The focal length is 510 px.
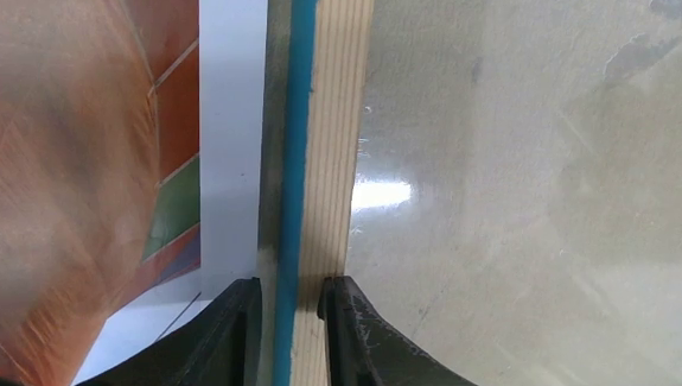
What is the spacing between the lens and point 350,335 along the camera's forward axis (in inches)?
3.80

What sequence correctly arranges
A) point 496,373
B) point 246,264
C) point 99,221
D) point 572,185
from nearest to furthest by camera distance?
1. point 99,221
2. point 246,264
3. point 572,185
4. point 496,373

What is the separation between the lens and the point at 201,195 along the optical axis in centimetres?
13.8

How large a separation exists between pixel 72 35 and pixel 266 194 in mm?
63

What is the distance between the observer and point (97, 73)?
0.388 ft

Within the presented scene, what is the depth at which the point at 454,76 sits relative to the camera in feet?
0.523

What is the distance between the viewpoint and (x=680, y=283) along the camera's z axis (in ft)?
0.809

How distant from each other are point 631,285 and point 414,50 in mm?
161

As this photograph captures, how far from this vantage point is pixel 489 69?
0.163 metres

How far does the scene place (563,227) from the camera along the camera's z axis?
20.3 cm

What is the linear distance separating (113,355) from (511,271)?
0.481ft

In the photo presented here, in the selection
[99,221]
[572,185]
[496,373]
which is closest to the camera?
[99,221]

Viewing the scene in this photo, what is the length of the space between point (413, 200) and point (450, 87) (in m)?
0.038

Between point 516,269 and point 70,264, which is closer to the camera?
point 70,264

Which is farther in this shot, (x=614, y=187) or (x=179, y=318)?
(x=614, y=187)

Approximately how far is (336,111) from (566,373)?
0.601ft

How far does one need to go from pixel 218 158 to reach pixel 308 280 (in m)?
0.048

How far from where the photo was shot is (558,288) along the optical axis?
0.709 feet

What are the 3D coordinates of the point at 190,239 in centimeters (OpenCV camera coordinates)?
(-4.3, 1.3, 14.2)

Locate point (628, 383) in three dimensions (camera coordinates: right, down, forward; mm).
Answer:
(148, 98, 265)

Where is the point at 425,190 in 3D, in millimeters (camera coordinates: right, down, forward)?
(28, -1, 172)

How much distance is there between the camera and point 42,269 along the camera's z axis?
13.1 centimetres

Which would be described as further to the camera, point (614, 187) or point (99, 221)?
point (614, 187)
